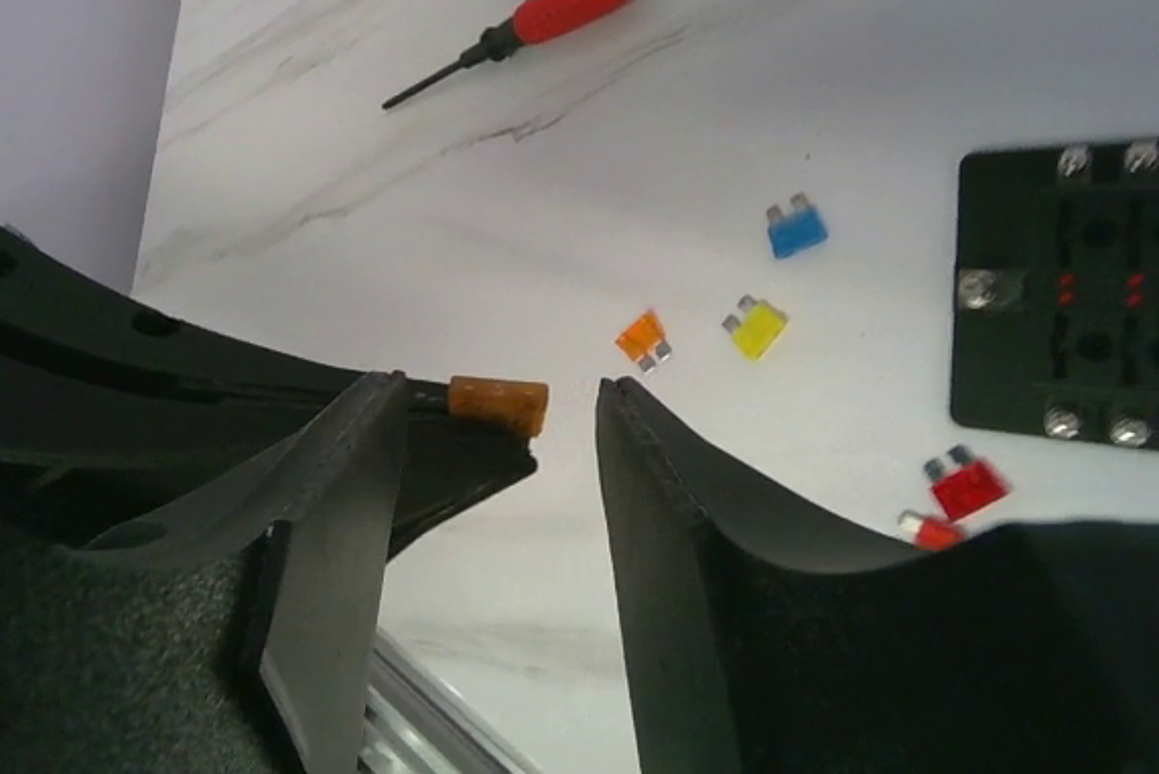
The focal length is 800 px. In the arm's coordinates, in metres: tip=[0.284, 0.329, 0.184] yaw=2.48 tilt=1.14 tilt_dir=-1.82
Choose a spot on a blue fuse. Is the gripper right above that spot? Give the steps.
Blue fuse: at (796, 230)
Going straight down, the gripper lands at: (827, 386)
Offset right in the image ~ -0.007 m
Offset up in the image ~ 0.054 m
Image right, in the arm's axes = (cos(yaw), sin(yaw)) = (cos(2.48), sin(2.48)) = (-0.789, 0.614)
Image up, in the arm's axes = (-sin(yaw), cos(yaw)) = (-0.614, -0.789)
Move = offset right * image right + offset up * image up = -0.007 * (-0.789, 0.614) + 0.054 * (-0.614, -0.789) = (-0.028, -0.047) m
Goal = tip + move = (0.284, 0.329) + (-0.028, -0.047) = (0.256, 0.282) m
Distance to move = sqrt((-0.028)**2 + (-0.047)**2) = 0.055 m
Lined up (within 0.02 m)? 0.055 >= 0.02, so no
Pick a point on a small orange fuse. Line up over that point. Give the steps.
Small orange fuse: at (642, 342)
Going straight down, the gripper lands at: (827, 386)
Offset right in the image ~ -0.073 m
Offset up in the image ~ 0.018 m
Image right, in the arm's axes = (cos(yaw), sin(yaw)) = (cos(2.48), sin(2.48)) = (-0.789, 0.614)
Image up, in the arm's axes = (-sin(yaw), cos(yaw)) = (-0.614, -0.789)
Move = offset right * image right + offset up * image up = -0.073 * (-0.789, 0.614) + 0.018 * (-0.614, -0.789) = (0.047, -0.059) m
Goal = tip + move = (0.284, 0.329) + (0.047, -0.059) = (0.331, 0.270) m
Distance to move = sqrt(0.047**2 + (-0.059)**2) = 0.075 m
Lined up before moving (within 0.02 m)? 0.075 >= 0.02, so no
